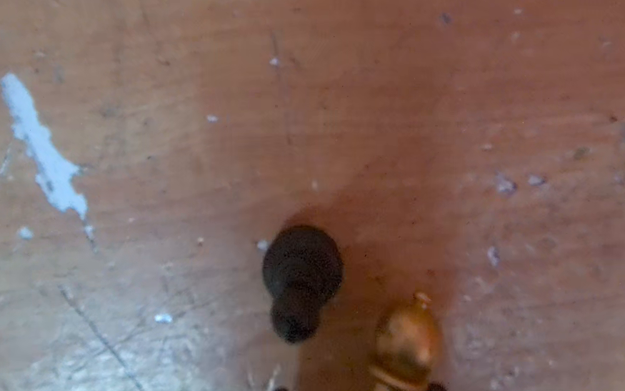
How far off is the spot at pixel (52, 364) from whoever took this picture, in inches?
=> The spot at pixel (52, 364) sits about 4.4 inches away.
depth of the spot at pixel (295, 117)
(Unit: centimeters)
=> It's about 9.6 centimeters away.
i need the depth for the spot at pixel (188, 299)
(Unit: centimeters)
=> Estimated at 10.6 centimeters.
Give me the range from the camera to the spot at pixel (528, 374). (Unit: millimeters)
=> Around 107 millimeters.
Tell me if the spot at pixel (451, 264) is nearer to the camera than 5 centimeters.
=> No
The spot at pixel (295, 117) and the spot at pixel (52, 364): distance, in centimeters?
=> Approximately 7.1 centimeters.
